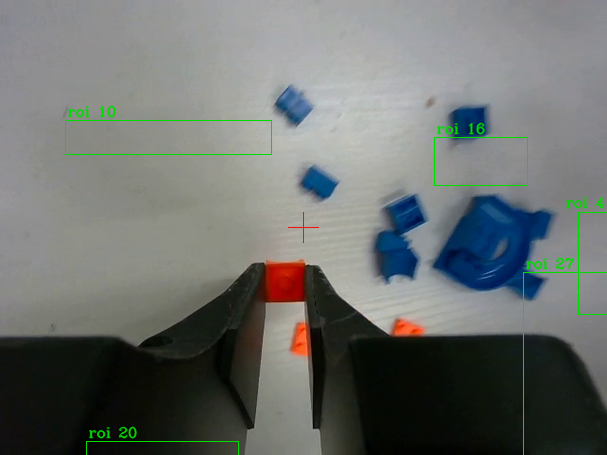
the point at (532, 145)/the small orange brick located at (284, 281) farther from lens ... the point at (532, 145)
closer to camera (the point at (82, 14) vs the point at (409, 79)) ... the point at (82, 14)
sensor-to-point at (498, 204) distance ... 7.5 in
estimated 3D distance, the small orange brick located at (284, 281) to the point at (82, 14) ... 5.9 in
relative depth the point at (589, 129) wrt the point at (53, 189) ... 2.0 in
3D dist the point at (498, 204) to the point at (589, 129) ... 3.5 in
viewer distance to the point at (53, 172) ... 6.6 in
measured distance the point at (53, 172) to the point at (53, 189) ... 0.3 in
